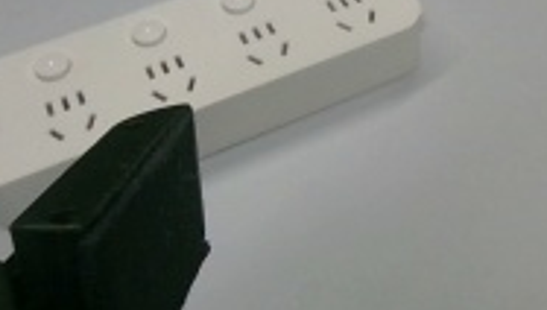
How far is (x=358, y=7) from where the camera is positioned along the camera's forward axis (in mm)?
286

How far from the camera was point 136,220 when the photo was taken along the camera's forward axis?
3.40 inches

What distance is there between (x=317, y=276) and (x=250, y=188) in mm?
51

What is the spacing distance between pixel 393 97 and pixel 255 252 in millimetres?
99

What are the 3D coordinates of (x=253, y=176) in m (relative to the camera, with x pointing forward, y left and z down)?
(0.280, 0.008, 0.010)

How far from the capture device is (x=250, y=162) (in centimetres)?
28.5

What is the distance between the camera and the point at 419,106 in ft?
0.954

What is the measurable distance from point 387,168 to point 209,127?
7.8 centimetres

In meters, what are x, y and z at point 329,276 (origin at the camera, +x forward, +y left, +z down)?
(0.248, -0.022, 0.048)

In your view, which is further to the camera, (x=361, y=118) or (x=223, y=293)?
(x=361, y=118)

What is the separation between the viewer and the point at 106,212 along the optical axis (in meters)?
0.081

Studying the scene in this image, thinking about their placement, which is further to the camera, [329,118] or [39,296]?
[329,118]

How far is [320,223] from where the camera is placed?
0.262 meters

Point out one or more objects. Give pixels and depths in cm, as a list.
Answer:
- strip (188, 65): 27.7 cm

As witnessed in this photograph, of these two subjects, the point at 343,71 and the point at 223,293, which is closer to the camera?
the point at 223,293

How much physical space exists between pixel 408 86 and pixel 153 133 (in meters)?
0.217

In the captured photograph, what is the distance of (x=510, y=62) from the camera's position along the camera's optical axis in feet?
0.979

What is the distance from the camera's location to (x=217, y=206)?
274mm
